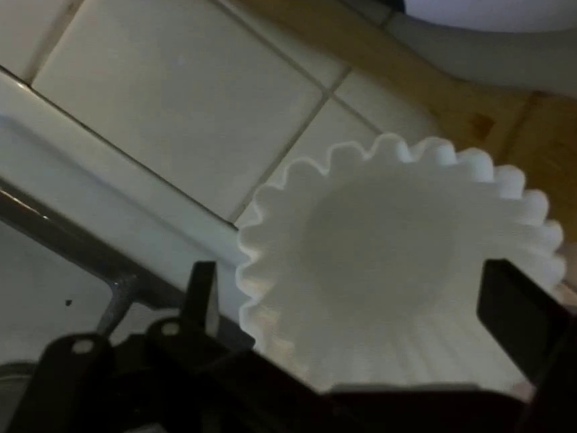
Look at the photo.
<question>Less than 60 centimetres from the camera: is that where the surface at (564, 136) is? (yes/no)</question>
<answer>Yes.</answer>
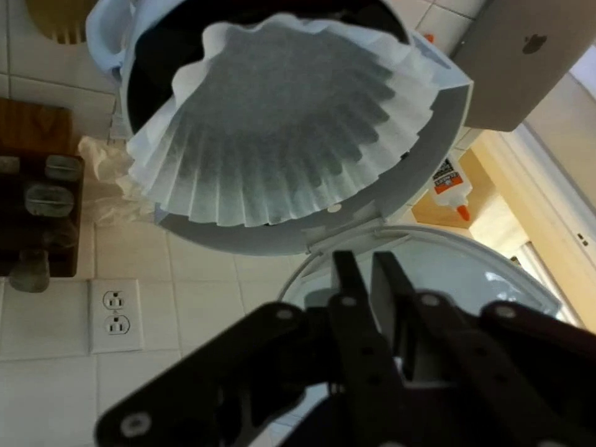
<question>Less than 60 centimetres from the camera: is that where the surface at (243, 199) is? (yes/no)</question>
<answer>Yes.</answer>
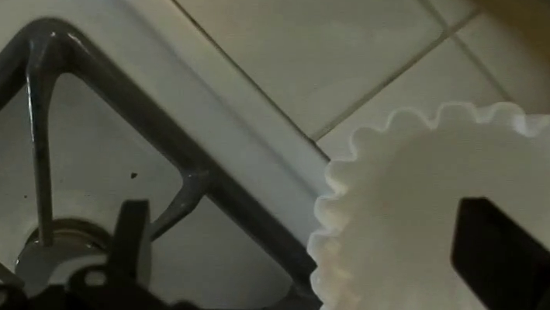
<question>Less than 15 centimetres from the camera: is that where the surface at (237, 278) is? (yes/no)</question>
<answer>No.</answer>
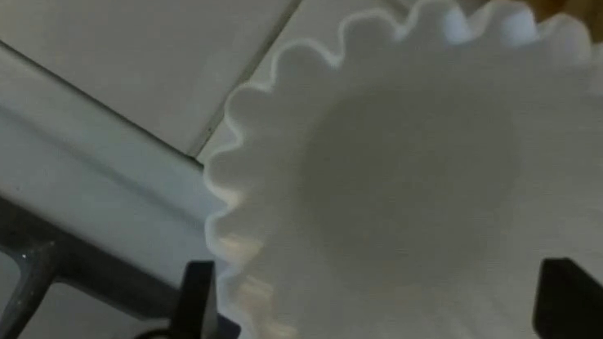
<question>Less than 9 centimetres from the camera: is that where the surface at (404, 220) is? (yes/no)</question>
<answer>No.</answer>
